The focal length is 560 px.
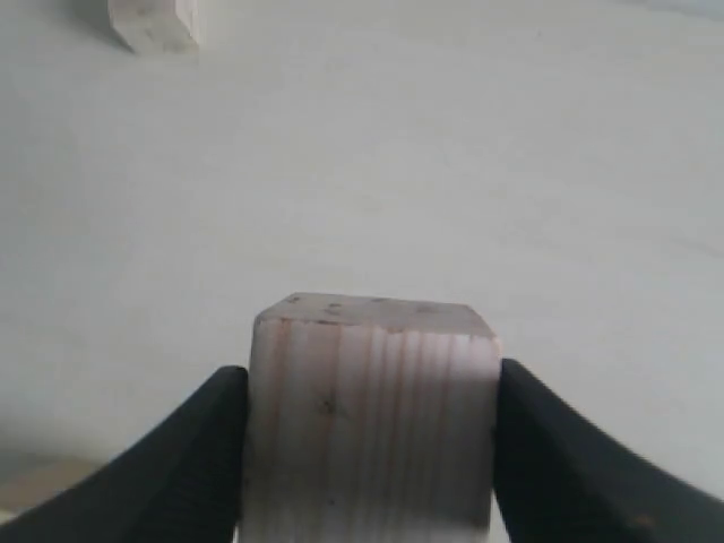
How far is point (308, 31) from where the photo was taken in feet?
1.13

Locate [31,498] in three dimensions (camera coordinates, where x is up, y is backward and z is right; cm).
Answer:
(-11.6, -26.2, -15.3)

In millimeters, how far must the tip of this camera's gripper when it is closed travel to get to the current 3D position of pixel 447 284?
202

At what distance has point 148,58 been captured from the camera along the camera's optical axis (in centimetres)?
34.8

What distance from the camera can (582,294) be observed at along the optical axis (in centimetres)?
31.1

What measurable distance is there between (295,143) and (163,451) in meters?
0.27

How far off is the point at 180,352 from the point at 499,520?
0.28 metres

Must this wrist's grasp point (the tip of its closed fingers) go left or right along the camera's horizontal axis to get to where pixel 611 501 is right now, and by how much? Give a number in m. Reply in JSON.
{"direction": "right", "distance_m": 0.029}

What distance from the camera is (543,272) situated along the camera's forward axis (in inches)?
12.36

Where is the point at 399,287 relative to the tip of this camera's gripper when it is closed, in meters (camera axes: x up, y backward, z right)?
(0.012, -0.197, 0.021)

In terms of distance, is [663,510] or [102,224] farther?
[102,224]

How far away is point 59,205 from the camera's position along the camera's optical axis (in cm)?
33.7

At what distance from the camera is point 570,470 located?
0.254 feet

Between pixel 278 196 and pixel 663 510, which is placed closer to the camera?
pixel 663 510

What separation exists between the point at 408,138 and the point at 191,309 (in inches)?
6.34

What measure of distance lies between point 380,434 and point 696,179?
30.1 centimetres

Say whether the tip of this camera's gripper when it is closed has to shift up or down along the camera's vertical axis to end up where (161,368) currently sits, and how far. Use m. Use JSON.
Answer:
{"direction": "down", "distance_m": 0.034}

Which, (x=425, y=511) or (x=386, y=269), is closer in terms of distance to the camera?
(x=425, y=511)

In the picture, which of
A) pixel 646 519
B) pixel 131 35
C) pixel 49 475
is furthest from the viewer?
pixel 131 35

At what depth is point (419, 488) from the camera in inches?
2.82

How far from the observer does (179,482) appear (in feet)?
0.26

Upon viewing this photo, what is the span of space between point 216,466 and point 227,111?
0.917ft

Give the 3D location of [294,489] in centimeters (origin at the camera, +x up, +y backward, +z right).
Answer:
(-3.0, -7.1, -0.8)

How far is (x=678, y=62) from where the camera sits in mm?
326

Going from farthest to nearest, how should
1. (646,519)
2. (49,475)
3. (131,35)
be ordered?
1. (131,35)
2. (49,475)
3. (646,519)

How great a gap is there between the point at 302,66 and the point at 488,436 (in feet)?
0.93

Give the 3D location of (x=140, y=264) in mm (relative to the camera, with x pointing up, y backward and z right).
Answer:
(-8, -328, -129)
